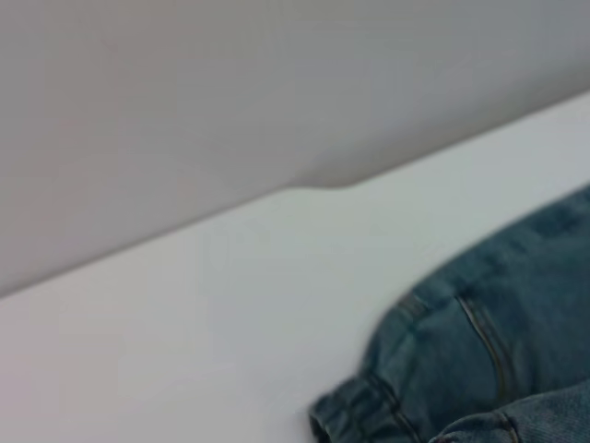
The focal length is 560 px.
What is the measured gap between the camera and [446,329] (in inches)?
12.79

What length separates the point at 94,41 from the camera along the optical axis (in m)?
0.32

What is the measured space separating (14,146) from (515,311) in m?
0.31

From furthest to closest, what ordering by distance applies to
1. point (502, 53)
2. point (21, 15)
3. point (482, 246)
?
point (502, 53) > point (482, 246) > point (21, 15)

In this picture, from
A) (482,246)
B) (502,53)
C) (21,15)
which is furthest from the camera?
(502,53)

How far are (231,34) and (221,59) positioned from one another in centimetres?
1.7

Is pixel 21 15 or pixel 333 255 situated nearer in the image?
pixel 21 15

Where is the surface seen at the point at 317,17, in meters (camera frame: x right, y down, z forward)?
(0.018, -0.132, 0.358)

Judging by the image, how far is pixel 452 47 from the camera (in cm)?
41.9

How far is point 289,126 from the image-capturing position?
418mm

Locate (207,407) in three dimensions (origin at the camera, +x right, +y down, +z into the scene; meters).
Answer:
(-0.047, 0.106, 0.327)

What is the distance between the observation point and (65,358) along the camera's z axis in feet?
1.20

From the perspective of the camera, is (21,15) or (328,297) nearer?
(21,15)

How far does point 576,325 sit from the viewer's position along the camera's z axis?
0.31m

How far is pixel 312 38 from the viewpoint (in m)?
0.37

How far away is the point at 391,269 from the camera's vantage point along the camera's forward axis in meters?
0.35

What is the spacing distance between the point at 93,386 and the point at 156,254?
0.10m

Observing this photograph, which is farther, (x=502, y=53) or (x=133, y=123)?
(x=502, y=53)

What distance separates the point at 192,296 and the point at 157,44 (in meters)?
0.16

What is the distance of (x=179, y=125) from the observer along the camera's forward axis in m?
0.38

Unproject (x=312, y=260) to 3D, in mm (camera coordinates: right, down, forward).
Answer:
(15, 24, 370)

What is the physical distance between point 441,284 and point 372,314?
0.148 feet

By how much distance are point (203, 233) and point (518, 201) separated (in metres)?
0.21
